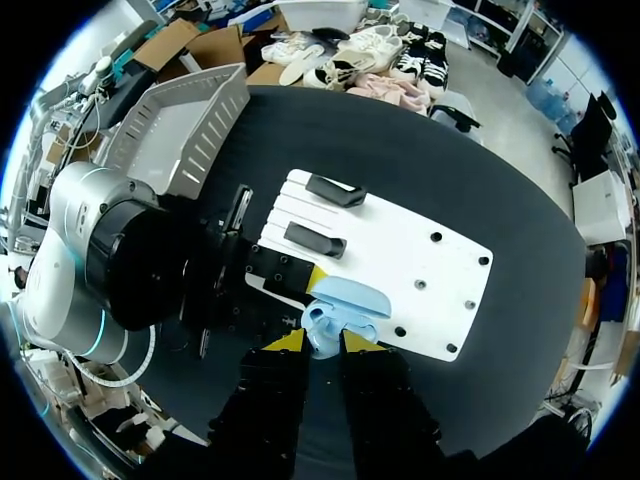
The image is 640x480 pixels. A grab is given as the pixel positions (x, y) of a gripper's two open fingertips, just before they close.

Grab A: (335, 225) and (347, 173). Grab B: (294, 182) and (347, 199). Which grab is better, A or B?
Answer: A

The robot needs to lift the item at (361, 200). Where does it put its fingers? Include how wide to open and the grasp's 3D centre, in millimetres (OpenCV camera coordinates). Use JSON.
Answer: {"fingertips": [[329, 213], [342, 180]], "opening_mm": 44, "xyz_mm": [14, -64, 243]}

